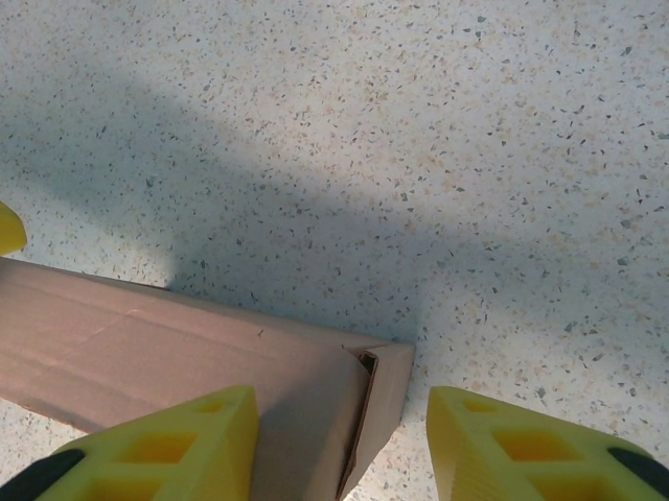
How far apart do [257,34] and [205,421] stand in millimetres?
257

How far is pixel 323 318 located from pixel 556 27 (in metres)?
0.191

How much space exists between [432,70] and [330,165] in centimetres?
7.5

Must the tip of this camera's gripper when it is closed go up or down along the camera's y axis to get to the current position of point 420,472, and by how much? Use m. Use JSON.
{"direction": "down", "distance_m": 0.066}

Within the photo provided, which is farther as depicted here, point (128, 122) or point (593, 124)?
point (128, 122)

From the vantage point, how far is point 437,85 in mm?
219

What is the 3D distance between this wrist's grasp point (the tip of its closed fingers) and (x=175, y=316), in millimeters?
54

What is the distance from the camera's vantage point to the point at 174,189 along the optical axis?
0.856 feet

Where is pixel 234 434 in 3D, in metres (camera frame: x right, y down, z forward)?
(-0.019, 0.034, 0.076)

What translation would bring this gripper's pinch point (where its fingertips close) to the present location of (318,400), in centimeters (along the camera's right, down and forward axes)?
(-0.5, -0.1, 0.1)

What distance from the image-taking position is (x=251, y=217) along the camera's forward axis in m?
0.240

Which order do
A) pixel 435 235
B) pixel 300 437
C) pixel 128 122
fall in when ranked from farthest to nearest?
pixel 128 122, pixel 435 235, pixel 300 437

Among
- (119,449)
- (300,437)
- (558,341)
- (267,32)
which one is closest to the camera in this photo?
(119,449)

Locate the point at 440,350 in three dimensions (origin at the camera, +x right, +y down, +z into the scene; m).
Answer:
(0.050, 0.046, 0.195)

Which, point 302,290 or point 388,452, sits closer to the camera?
point 388,452

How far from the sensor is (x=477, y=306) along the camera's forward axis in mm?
194

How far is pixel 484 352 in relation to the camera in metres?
0.189

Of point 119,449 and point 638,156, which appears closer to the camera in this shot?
point 119,449

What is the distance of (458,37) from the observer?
221 mm

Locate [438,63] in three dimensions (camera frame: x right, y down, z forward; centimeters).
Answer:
(5.6, -10.4, 22.1)

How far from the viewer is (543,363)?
0.181m

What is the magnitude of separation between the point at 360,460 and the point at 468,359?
9.9 cm

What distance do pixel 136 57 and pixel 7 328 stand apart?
235 millimetres

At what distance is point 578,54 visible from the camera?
7.87 inches

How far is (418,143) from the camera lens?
0.217 meters

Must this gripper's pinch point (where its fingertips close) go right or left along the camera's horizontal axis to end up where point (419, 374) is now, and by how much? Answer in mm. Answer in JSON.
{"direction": "right", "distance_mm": 39}

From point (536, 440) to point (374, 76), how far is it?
209 millimetres
